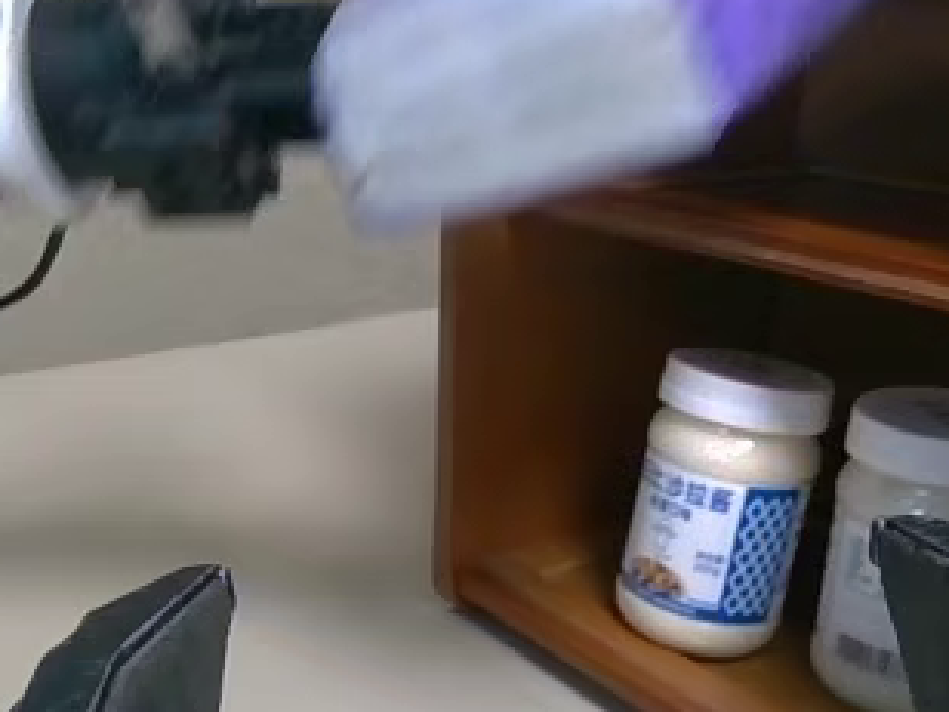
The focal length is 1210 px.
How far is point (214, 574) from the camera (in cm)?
10.8
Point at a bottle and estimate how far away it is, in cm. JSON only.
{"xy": [734, 433], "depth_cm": 37.2}
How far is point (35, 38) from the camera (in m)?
0.27
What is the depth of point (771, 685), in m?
0.39
